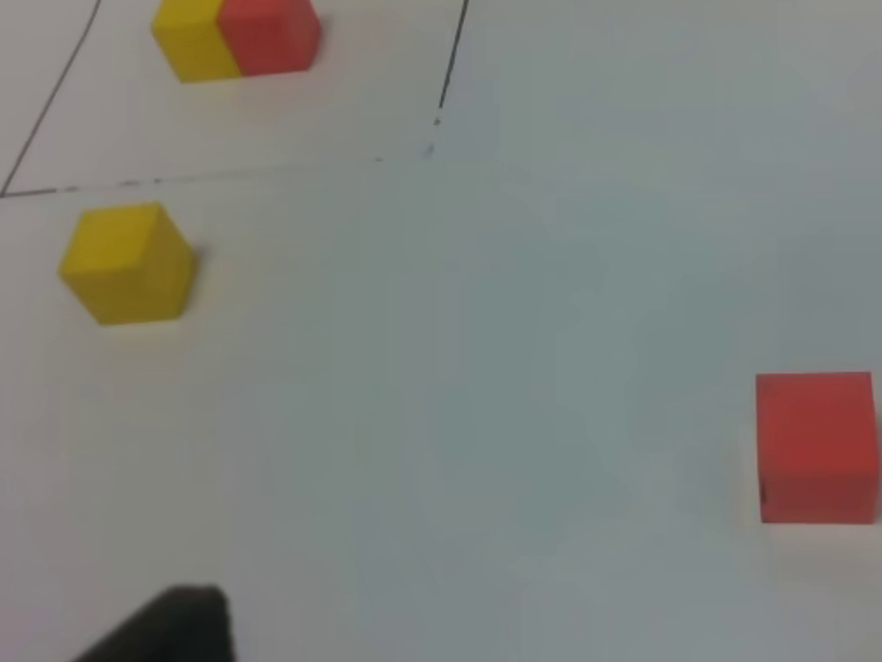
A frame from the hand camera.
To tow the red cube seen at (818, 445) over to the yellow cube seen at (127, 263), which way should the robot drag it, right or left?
left

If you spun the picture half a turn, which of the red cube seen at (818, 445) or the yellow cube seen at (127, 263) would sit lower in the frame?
the yellow cube

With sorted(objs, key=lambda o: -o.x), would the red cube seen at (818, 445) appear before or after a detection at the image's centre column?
before

